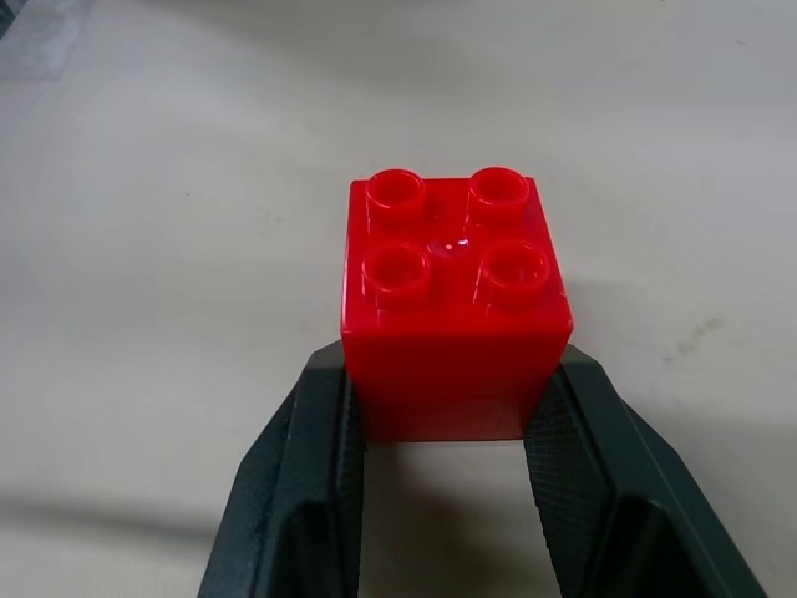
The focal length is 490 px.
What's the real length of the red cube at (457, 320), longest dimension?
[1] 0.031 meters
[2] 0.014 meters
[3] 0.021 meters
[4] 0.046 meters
4
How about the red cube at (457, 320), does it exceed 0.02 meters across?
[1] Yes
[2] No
1
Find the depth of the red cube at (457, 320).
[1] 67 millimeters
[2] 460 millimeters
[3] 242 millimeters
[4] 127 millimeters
1
